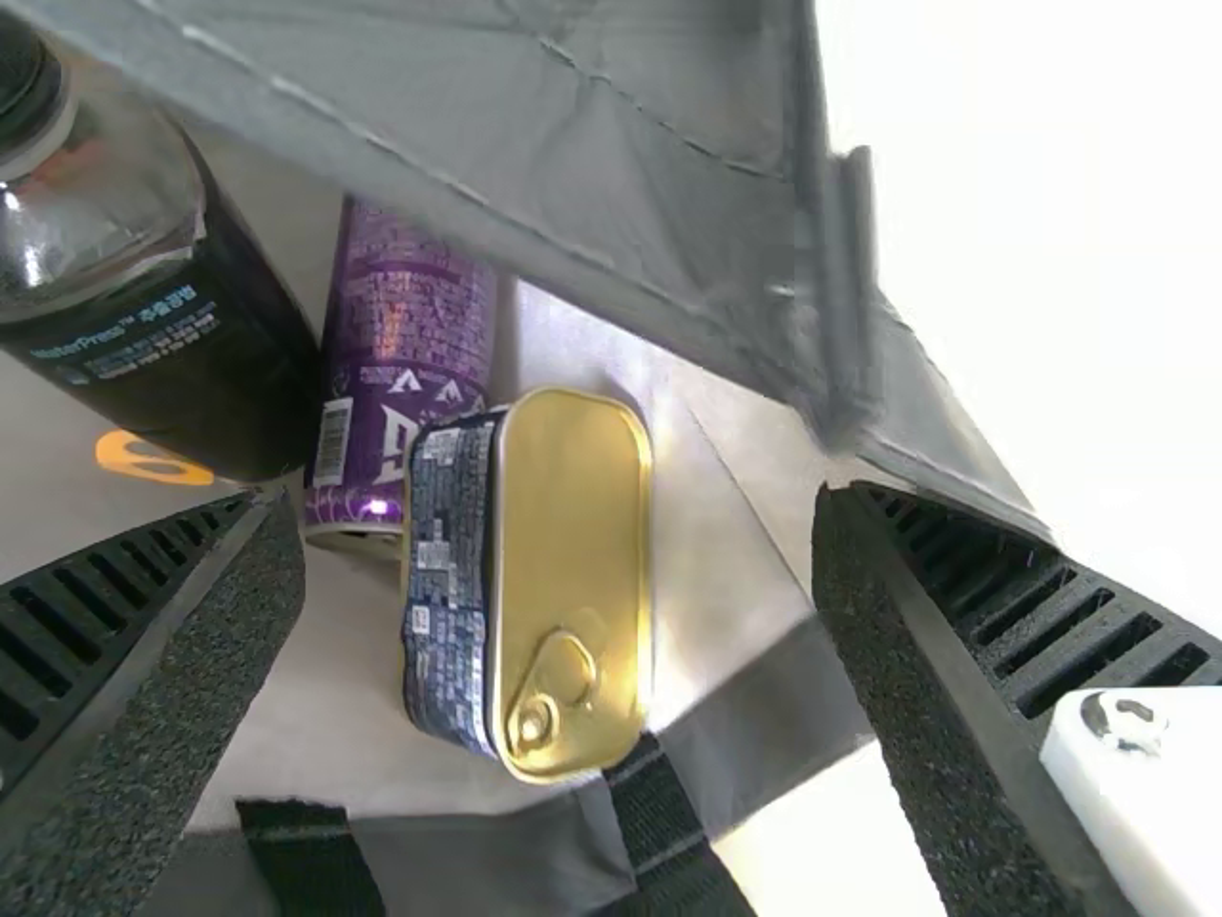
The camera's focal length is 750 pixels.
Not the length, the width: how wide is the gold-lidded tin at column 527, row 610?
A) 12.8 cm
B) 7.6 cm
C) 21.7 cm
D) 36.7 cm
B) 7.6 cm
